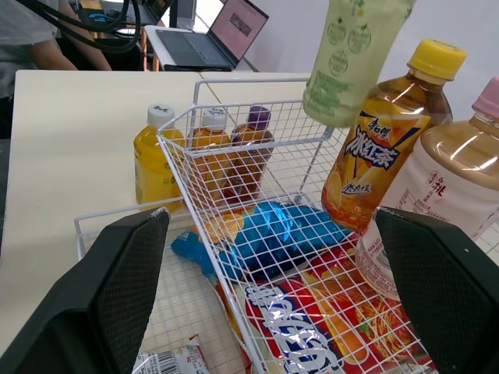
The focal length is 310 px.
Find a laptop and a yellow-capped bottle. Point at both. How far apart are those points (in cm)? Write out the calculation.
Laptop: pixel (217, 50), depth: about 119.4 cm
Yellow-capped bottle: pixel (409, 104), depth: about 19.8 cm
Difference in the image plane: about 54.3 cm
Depth difference = 119.4 - 19.8 = 99.6 cm
Distance = sqrt(difference in the image plane^2 + depth difference^2) = sqrt(54.3^2 + 99.6^2) = 113.4 cm
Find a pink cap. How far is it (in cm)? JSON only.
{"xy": [486, 104], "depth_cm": 15.6}
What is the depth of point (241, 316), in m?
0.165
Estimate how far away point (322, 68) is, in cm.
25.5
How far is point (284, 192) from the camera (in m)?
0.497
